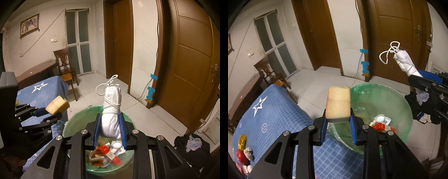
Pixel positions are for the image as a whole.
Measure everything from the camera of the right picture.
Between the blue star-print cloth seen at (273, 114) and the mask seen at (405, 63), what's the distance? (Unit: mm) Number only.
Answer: 426
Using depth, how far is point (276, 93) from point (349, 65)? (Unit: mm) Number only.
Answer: 1263
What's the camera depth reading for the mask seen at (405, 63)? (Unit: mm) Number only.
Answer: 105
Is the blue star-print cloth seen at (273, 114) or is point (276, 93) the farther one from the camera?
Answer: point (276, 93)
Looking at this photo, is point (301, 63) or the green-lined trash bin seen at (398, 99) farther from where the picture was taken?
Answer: point (301, 63)
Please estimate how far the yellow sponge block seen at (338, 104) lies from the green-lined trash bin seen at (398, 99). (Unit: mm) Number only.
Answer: 249
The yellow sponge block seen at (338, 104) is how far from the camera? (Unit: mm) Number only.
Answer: 111
